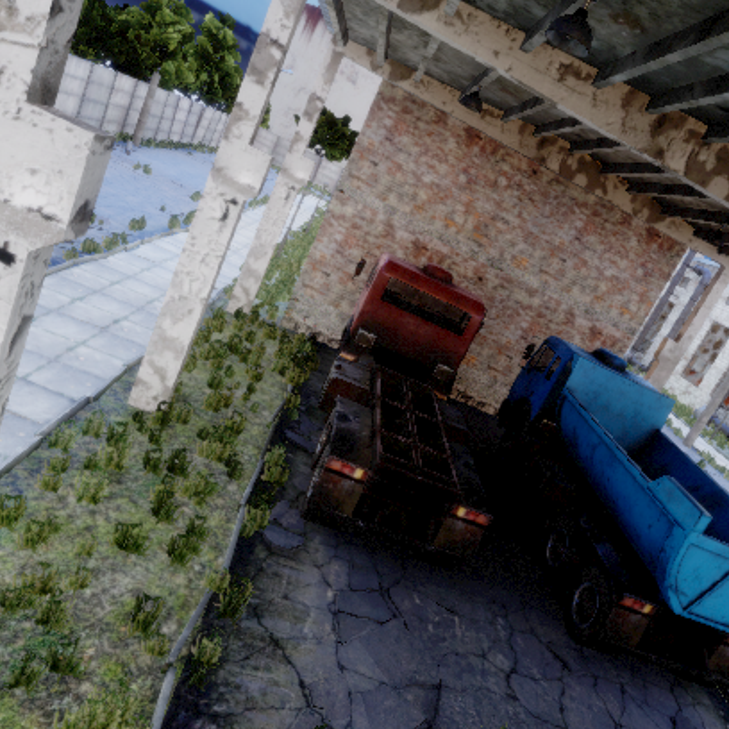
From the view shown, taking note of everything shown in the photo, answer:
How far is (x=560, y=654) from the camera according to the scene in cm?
875

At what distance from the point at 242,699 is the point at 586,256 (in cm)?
1533

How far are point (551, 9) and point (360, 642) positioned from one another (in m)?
8.66

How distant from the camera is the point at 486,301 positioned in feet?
58.0

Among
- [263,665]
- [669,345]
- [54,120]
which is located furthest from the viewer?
[669,345]

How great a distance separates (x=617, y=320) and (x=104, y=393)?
1473 cm

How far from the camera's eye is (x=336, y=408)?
1034 cm

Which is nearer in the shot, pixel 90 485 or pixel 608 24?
pixel 608 24

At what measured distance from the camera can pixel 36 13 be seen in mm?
3331

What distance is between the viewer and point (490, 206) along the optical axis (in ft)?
55.0

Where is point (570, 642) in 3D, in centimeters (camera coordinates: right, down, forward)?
(350, 468, 921)

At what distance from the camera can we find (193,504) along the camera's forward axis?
874cm

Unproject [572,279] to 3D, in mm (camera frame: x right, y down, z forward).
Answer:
(6640, -2686, 17382)

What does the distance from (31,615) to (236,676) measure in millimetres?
2147

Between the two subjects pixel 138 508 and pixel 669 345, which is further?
pixel 669 345

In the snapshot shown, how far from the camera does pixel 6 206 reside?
366cm

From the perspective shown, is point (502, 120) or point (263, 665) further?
point (502, 120)

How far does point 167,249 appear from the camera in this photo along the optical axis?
66.5 feet

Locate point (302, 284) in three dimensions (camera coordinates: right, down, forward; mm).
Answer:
(-1739, -2398, 17670)

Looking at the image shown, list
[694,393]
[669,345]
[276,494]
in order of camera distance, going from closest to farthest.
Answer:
[276,494] < [669,345] < [694,393]

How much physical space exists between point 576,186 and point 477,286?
13.7ft

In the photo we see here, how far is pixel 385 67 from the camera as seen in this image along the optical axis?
15.0 metres

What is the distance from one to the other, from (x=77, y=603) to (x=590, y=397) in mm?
10696
